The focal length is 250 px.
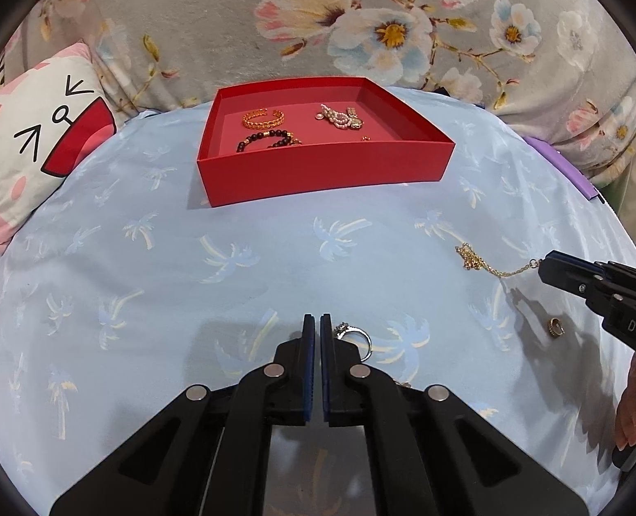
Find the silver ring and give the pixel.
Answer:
[355, 338]

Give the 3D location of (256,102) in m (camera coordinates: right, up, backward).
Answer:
(-0.097, 0.245, -0.334)

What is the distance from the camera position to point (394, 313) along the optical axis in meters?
0.14

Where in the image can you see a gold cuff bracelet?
[263, 118]

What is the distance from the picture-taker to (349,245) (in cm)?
17.8

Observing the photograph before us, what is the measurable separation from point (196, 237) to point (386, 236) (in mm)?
147

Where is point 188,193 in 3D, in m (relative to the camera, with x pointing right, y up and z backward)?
(-0.126, 0.062, -0.218)

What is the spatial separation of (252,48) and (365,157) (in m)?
0.39

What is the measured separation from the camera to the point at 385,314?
0.471 ft

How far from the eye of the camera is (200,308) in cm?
14.0

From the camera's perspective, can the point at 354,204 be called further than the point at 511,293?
Yes

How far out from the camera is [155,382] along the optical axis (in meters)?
0.11

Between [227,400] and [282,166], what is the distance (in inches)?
6.71

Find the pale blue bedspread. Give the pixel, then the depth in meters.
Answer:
(153, 277), 0.153 meters

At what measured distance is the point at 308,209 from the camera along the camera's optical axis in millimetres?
203

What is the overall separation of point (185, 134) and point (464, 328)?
0.41 metres

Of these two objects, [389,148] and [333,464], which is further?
[389,148]

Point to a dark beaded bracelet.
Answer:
(268, 139)

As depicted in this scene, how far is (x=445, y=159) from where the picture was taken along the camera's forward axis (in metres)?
0.22

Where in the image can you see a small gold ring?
[556, 328]

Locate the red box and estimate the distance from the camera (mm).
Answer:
(325,170), 204 mm

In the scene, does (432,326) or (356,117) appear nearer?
(432,326)

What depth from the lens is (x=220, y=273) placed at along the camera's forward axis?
0.16 m
